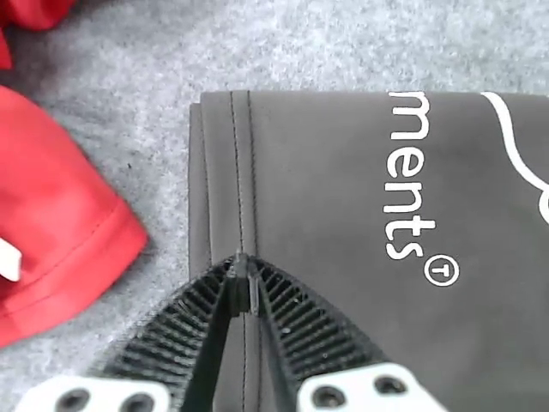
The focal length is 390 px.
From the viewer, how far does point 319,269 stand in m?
0.145

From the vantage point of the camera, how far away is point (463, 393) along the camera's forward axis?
14.5cm

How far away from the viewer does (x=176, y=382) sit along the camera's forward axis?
7.8 cm

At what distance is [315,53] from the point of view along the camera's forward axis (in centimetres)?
16.7

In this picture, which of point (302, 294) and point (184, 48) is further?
point (184, 48)

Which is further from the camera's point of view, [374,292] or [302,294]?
[374,292]

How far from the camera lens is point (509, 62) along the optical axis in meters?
0.169

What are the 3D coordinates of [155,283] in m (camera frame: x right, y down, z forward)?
(-0.048, 0.031, 0.158)

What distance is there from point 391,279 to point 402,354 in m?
0.028

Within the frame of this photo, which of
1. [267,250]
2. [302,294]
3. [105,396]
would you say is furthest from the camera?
[267,250]

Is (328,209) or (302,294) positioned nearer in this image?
(302,294)

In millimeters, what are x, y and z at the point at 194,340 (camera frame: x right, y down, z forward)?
(-18, 31, 90)

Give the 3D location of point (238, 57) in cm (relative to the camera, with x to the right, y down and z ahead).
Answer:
(-1.5, -6.4, 16.6)

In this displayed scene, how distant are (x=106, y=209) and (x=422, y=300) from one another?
121 mm

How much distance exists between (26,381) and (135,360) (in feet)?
0.345

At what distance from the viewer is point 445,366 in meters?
0.145

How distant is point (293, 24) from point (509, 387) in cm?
16.8

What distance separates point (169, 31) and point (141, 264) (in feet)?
0.323

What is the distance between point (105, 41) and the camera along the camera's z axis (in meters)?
0.164

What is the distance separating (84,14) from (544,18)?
0.200m

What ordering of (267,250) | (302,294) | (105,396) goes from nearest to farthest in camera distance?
(105,396) < (302,294) < (267,250)

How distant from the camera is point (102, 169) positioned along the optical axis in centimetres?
16.0

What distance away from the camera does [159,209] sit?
16.0 cm
